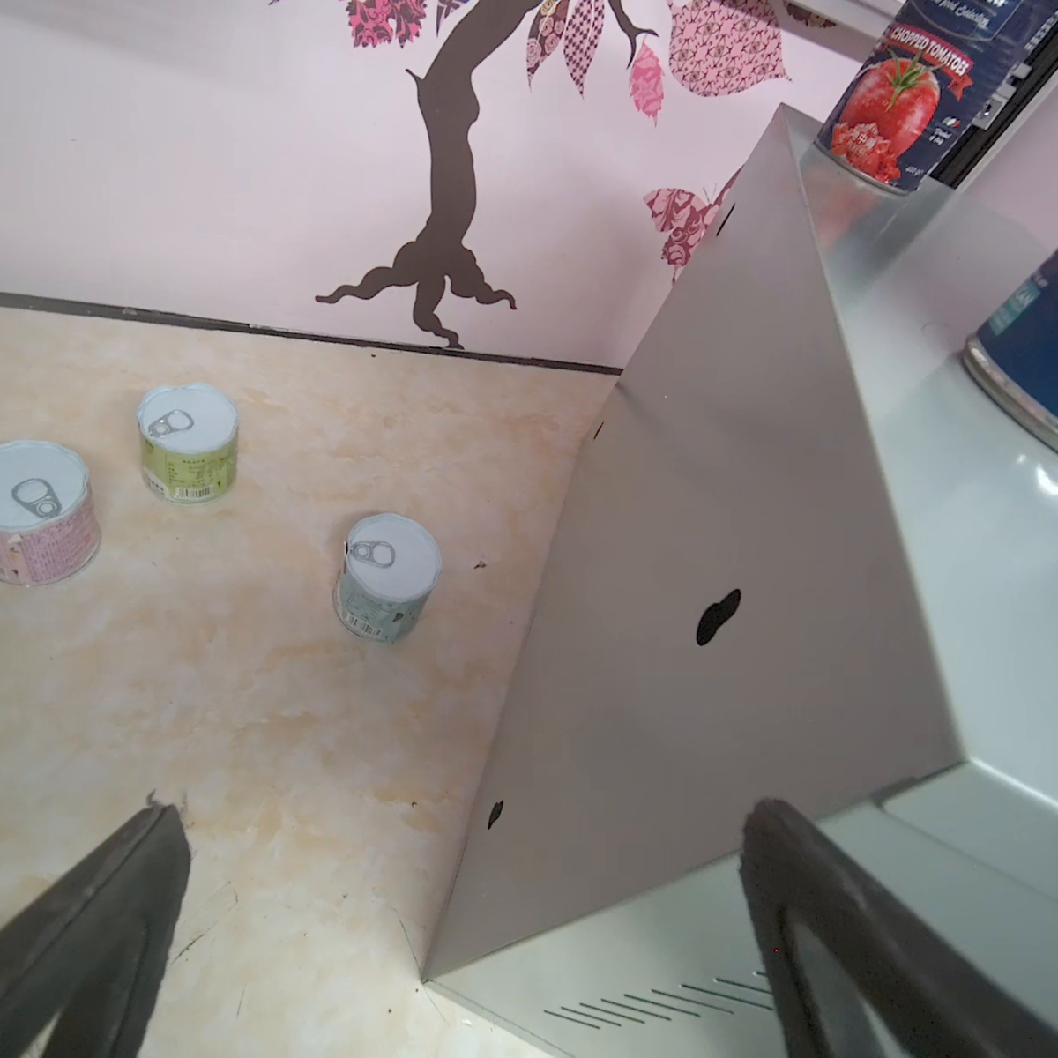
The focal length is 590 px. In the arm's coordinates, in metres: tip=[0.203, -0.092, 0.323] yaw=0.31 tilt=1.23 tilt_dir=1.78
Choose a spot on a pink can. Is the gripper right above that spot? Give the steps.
Pink can: pixel (22, 487)
Where the gripper would land: (294, 1022)
Offset right in the picture ≈ -0.224 m
Offset up in the picture ≈ 0.250 m
Picture right, in the arm's axes = (cos(yaw), sin(yaw)) = (cos(0.31), sin(0.31)) = (0.952, 0.305)
Picture up, in the arm's axes = (-sin(yaw), cos(yaw)) = (-0.305, 0.952)
Move = offset right · picture right + offset up · picture up = -0.224 · (0.952, 0.305) + 0.250 · (-0.305, 0.952) = (-0.289, 0.170) m
Target = tip + move = (0.203, -0.092) + (-0.289, 0.170) = (-0.086, 0.078) m
Length of the move = √((-0.289)² + 0.170²) = 0.335 m
Lined up (within 0.02 m)? 0.335 ≥ 0.02, so no
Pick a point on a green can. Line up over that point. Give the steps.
Green can: pixel (187, 416)
Where the gripper would land: (294, 1022)
Offset right in the picture ≈ -0.148 m
Offset up in the picture ≈ 0.344 m
Picture right, in the arm's axes = (cos(yaw), sin(yaw)) = (cos(0.31), sin(0.31)) = (0.952, 0.305)
Picture up, in the arm's axes = (-sin(yaw), cos(yaw)) = (-0.305, 0.952)
Move = offset right · picture right + offset up · picture up = -0.148 · (0.952, 0.305) + 0.344 · (-0.305, 0.952) = (-0.246, 0.282) m
Target = tip + move = (0.203, -0.092) + (-0.246, 0.282) = (-0.043, 0.190) m
Length of the move = √((-0.246)² + 0.282²) = 0.374 m
Lined up to begin with (within 0.02 m)? 0.374 ≥ 0.02, so no
